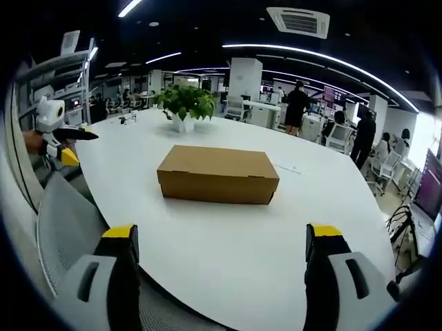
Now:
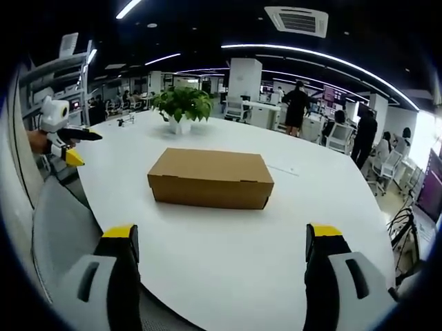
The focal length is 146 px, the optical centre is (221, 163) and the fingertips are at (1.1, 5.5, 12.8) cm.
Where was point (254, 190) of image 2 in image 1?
[260, 186]
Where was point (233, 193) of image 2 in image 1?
[240, 188]
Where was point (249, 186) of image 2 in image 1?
[256, 181]
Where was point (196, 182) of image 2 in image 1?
[206, 177]
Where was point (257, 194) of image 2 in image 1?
[264, 189]
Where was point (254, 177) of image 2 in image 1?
[260, 173]
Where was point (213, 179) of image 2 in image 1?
[222, 175]
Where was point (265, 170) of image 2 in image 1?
[270, 167]
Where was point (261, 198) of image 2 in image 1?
[267, 194]
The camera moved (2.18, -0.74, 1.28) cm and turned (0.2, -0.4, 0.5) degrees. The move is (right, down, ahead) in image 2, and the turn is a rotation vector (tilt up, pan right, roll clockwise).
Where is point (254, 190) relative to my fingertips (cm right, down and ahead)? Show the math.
Match in image 1: (260, 186)
Lens distortion: small
Without the rotation = (260, 186) rotated by (-0.2, 0.4, -0.5) degrees = (261, 186)
Disparity in x = 261 - 254 = 7 px, too small to triangulate
Depth by eye: about 32.7 cm
Right of the camera: about 7.6 cm
Down from the camera: about 6.4 cm
Offset = (right, down, depth) - fingertips = (7.6, 6.4, 32.7) - (1.1, 5.5, 12.8) = (6.5, 0.9, 19.9) cm
Between the fingers? no
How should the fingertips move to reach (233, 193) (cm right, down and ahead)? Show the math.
Match in image 1: (240, 188)
Lens distortion: small
Without the rotation = (240, 188) rotated by (-0.2, 0.4, -0.5) degrees = (241, 188)
Disparity in x = 241 - 233 = 8 px, too small to triangulate
Depth by eye: about 33.1 cm
Right of the camera: about 2.7 cm
Down from the camera: about 7.0 cm
Offset = (right, down, depth) - fingertips = (2.7, 7.0, 33.1) - (1.1, 5.5, 12.8) = (1.6, 1.5, 20.3) cm
Between the fingers? no
